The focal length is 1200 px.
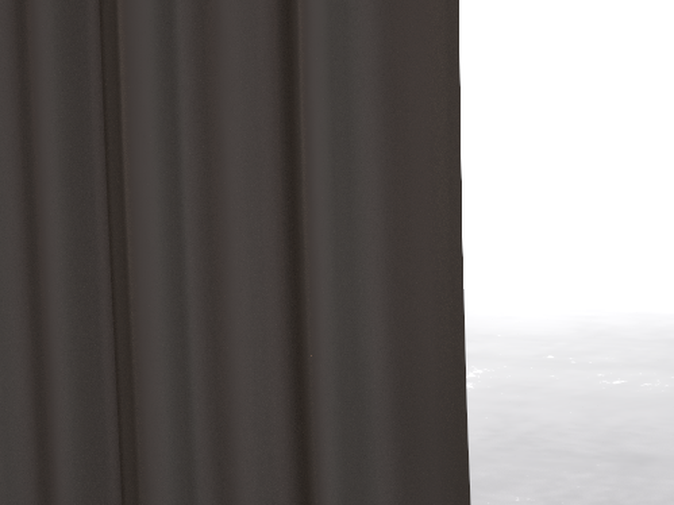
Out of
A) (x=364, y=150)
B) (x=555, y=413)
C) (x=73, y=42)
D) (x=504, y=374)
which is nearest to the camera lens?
(x=364, y=150)

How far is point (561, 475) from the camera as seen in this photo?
3.55 m

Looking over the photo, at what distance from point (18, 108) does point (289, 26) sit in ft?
0.62

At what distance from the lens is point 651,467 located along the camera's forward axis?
11.9 ft

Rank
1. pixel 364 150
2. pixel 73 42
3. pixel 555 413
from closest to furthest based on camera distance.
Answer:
pixel 364 150 < pixel 73 42 < pixel 555 413

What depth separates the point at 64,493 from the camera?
29.0 inches

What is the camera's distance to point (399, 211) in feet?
2.11

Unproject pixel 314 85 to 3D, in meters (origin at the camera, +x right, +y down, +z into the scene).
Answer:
(-0.01, -0.09, 0.63)

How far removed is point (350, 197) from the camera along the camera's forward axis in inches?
25.4

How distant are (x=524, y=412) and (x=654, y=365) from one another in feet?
3.52

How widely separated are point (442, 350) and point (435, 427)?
44 millimetres

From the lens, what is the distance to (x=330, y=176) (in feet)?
2.09

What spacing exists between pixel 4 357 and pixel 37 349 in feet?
0.07

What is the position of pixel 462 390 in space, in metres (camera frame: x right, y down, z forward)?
(0.06, 0.07, 0.62)

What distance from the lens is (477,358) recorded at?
17.6 ft

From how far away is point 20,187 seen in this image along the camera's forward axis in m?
0.73

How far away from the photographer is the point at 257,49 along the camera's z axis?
67cm

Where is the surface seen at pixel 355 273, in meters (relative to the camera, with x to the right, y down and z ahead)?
(0.01, 0.01, 0.65)

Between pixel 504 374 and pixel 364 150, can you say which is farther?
pixel 504 374

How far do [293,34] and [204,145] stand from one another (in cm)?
9

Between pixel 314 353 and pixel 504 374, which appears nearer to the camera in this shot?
pixel 314 353

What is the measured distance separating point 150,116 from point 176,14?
0.06 metres

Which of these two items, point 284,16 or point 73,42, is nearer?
point 284,16
